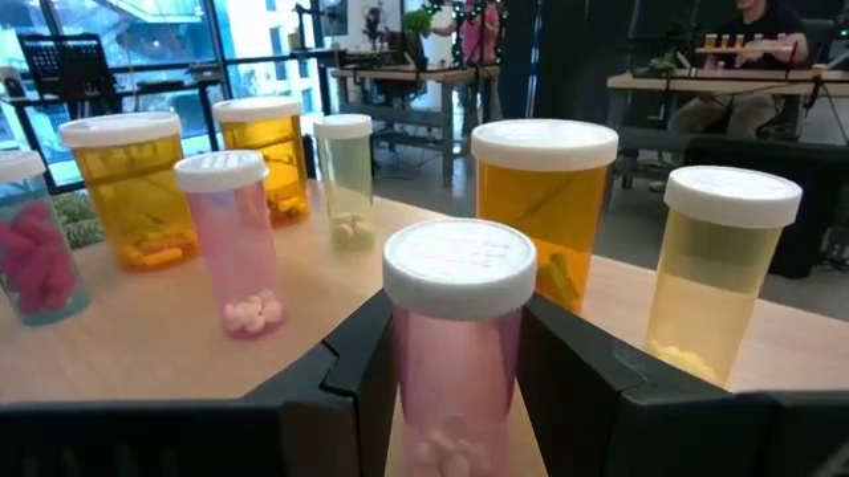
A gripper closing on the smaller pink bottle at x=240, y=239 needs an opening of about 2.3 cm.
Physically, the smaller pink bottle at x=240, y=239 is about 6.5 cm in length.
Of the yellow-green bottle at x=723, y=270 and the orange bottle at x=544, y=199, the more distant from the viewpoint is the orange bottle.
